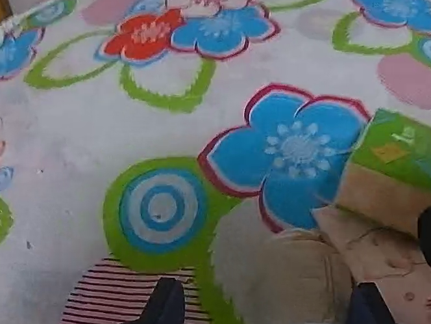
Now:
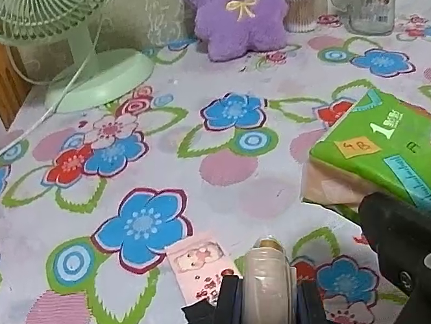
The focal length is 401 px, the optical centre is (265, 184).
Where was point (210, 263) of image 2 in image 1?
out of view
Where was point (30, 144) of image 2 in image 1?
[78, 3]
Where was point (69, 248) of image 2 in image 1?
[152, 175]
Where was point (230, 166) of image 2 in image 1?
[423, 82]
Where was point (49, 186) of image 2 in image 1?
[109, 61]
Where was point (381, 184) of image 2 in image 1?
moved
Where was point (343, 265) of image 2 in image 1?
out of view
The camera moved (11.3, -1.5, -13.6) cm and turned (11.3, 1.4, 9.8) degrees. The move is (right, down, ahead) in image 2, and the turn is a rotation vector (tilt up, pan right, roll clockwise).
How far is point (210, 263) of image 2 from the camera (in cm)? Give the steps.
In image 1: out of view, so can't triangulate
Estimated depth ≈ 26.9 cm
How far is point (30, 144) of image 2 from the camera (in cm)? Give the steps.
In image 1: (78, 3)
Lens distortion: too large to triangulate
Estimated depth ≈ 44.4 cm
